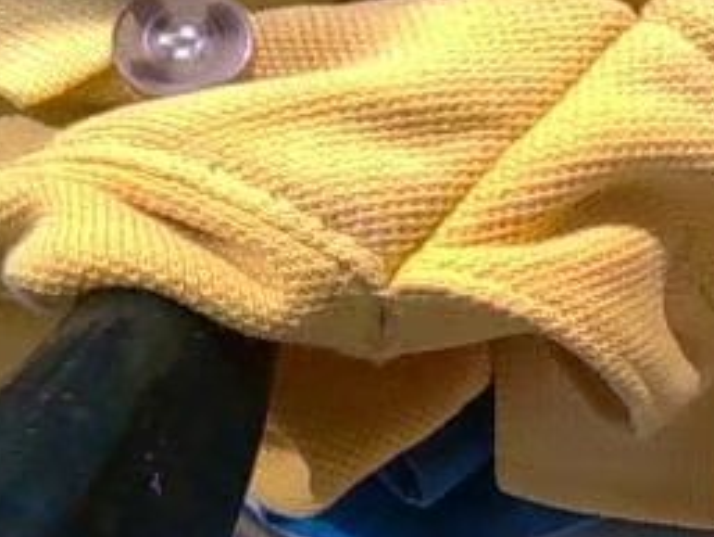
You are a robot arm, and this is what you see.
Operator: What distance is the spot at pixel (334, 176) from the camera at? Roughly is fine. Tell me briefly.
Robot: About 0.08 metres.
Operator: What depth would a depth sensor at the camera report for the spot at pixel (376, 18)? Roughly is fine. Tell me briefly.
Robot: About 0.09 metres.
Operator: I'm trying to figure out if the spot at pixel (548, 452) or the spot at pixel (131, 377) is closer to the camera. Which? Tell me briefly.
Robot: Closer: the spot at pixel (131, 377)
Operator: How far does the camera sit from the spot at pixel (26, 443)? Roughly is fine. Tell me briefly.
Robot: Maybe 0.07 metres.
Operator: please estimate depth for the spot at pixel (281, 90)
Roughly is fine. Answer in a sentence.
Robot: That's 0.09 metres.
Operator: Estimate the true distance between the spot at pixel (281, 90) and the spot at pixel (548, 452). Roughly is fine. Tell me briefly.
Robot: Approximately 0.06 metres.
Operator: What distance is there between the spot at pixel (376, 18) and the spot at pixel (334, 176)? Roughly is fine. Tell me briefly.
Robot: Roughly 0.02 metres.
